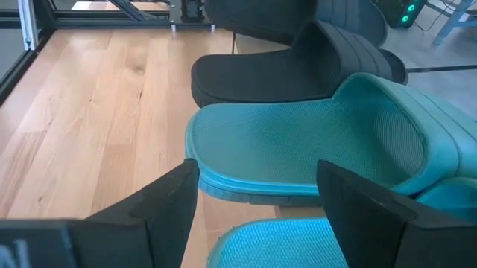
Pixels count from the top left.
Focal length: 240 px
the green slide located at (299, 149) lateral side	right
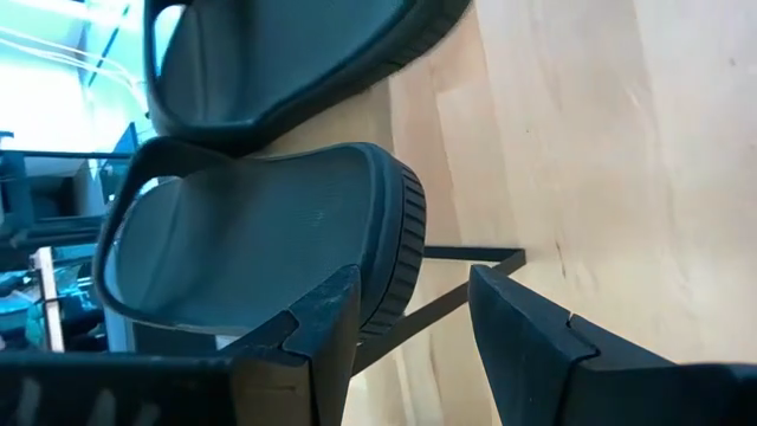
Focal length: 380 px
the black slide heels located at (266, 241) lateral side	left
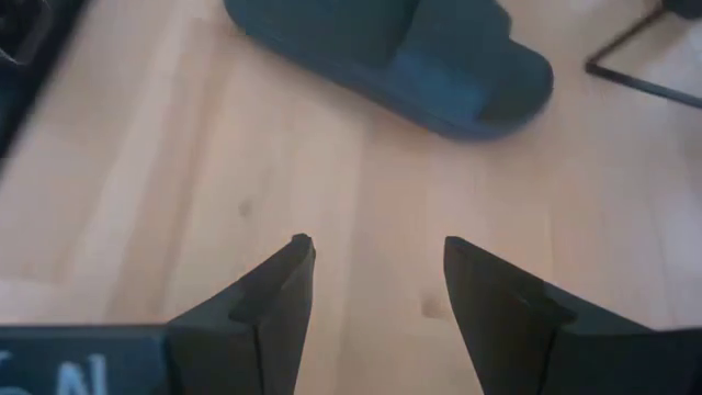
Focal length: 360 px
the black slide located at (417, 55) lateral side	right
